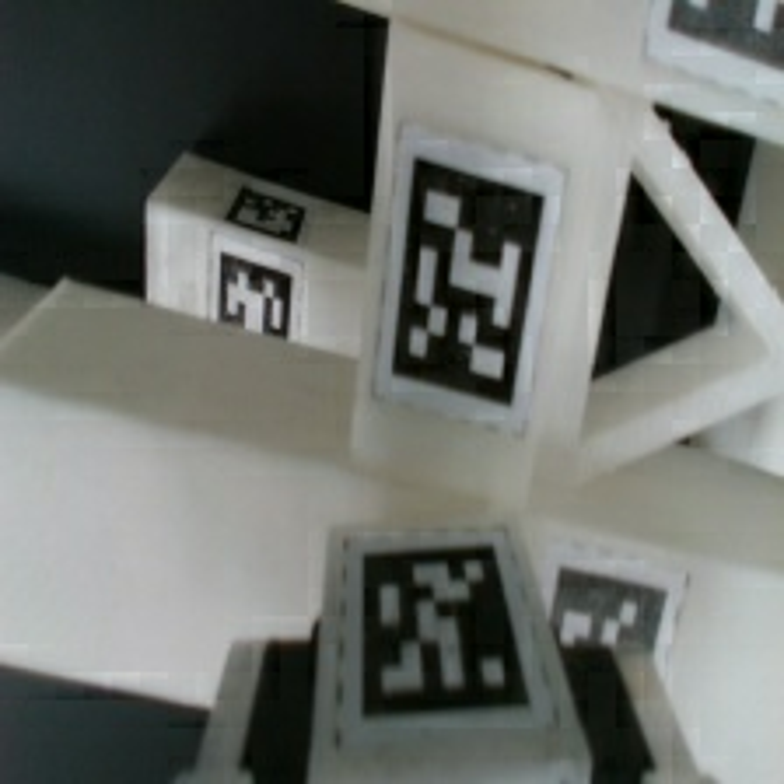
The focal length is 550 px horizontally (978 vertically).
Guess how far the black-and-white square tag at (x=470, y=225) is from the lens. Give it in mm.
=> 85 mm.
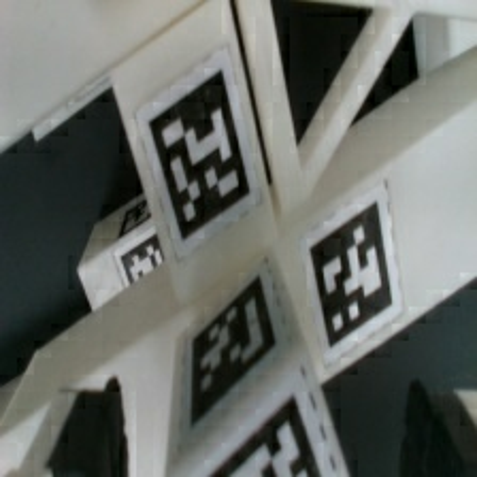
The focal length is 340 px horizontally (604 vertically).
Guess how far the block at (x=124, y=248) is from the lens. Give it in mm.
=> 164 mm.
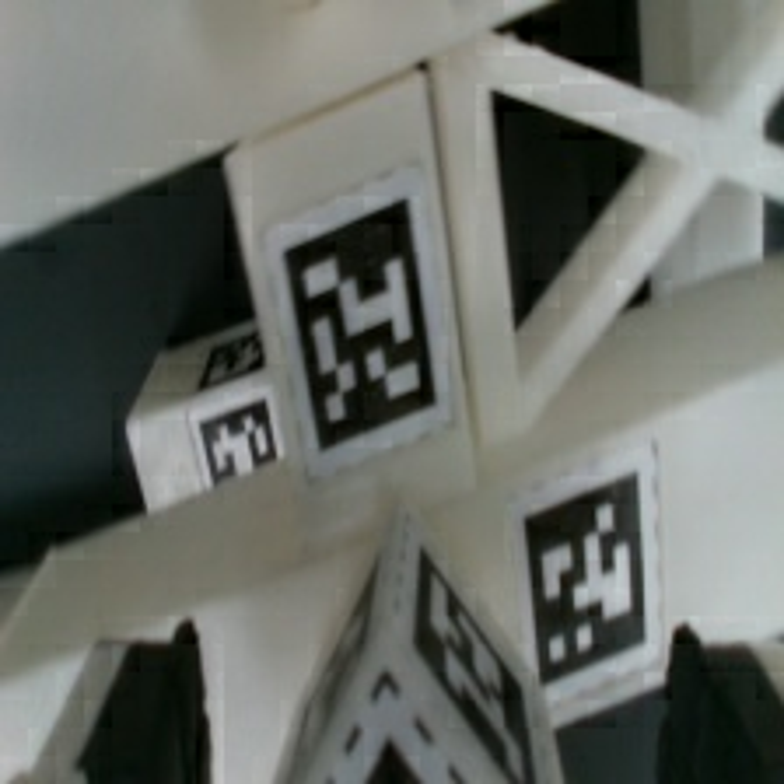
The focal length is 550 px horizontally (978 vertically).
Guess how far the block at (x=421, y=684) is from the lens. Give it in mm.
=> 62 mm.
